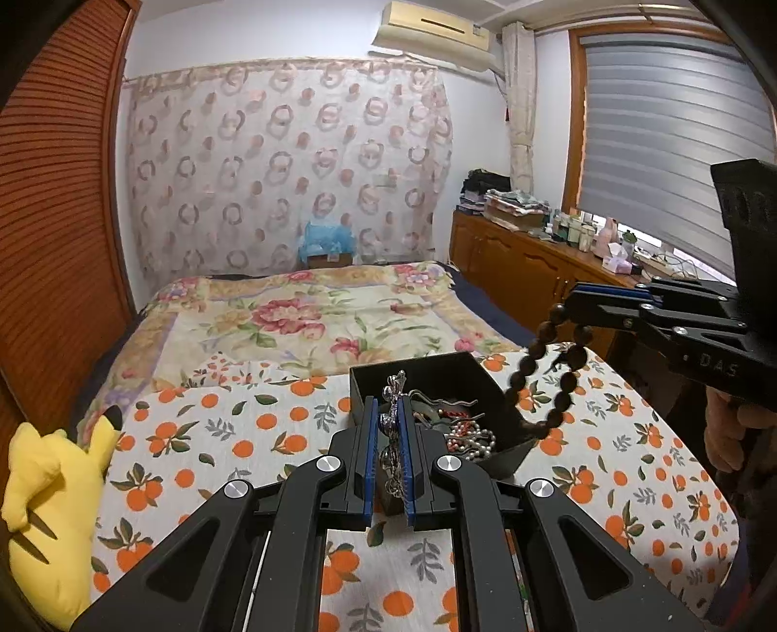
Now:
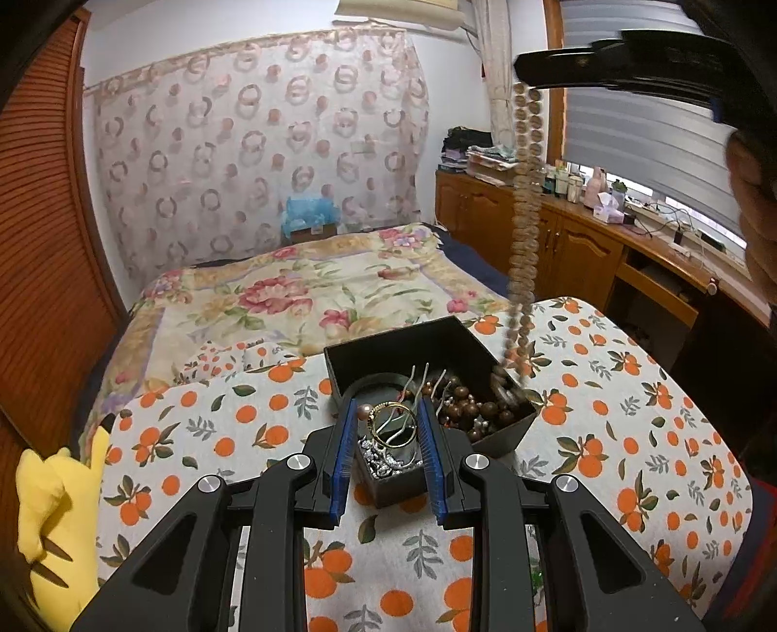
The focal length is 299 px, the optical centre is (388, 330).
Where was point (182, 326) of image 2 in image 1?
[194, 333]
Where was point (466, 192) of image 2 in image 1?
[481, 234]
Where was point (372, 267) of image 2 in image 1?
[385, 300]
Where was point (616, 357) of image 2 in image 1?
[612, 399]
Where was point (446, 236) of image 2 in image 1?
[458, 276]
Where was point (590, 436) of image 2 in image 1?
[583, 467]
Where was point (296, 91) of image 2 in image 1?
[327, 117]
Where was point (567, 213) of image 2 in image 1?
[577, 261]
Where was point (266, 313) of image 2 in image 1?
[278, 332]
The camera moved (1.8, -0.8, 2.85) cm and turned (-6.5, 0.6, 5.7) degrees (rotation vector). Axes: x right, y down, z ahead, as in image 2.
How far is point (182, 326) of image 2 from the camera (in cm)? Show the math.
Same point in image 1: (194, 333)
Lens distortion: too large to triangulate
Estimated depth ≈ 83.1 cm
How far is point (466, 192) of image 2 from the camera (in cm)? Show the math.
Same point in image 1: (481, 234)
Lens distortion: too large to triangulate
Estimated depth ≈ 183.3 cm
